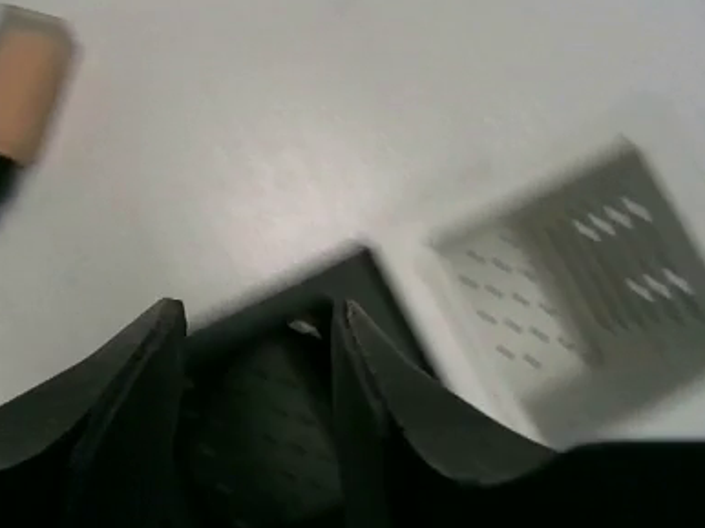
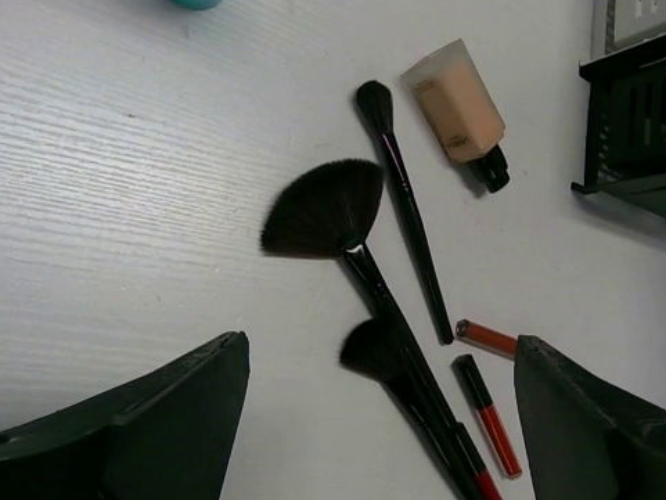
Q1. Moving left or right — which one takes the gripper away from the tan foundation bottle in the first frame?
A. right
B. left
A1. A

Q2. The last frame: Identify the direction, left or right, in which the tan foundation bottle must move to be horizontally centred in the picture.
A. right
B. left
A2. B

